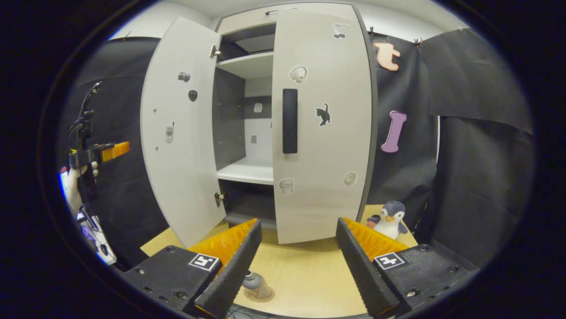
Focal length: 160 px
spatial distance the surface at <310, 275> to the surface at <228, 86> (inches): 34
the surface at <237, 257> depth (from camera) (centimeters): 8
